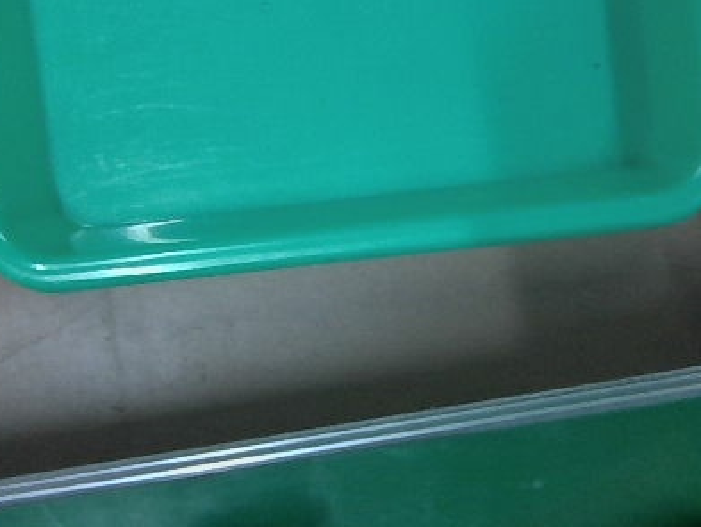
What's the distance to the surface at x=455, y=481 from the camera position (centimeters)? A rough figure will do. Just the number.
23
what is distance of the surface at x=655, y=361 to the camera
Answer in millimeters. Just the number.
284
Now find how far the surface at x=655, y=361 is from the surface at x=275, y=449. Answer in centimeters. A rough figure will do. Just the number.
14
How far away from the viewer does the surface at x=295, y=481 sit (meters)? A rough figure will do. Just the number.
0.23
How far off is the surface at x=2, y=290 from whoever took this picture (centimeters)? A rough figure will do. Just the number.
31
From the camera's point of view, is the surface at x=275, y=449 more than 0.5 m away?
Nope
